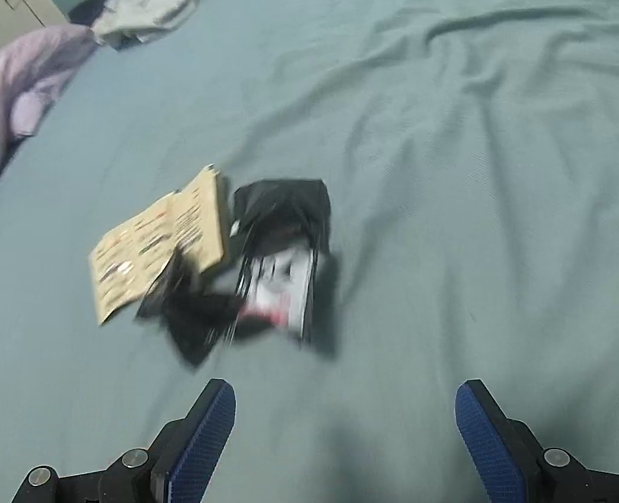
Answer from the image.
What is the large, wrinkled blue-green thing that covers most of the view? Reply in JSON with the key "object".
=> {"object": "sheet"}
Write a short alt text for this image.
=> A black packet and a pale yellow printed item on a blue-green sheet in front of a gripper.
Could you tell me how far apart the tan printed card at (156,243) and the point at (280,267) really are (cm)? Just the number.
=> 12
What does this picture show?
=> A gripper with two blue-padded fingers is over a blue-green sheet, on which lie a crumpled black packet and a flat pale yellow printed item, with some fabric in the far corner.
Looking at this photo, what's the depth of the point at (280,267) (cm)? Just the number.
=> 19
How far away from the viewer does the tan printed card at (156,243) sit (cm)? Just the number.
=> 25
the depth at the blue-green bed sheet at (523,184) (cm)? Just the number.
=> 19
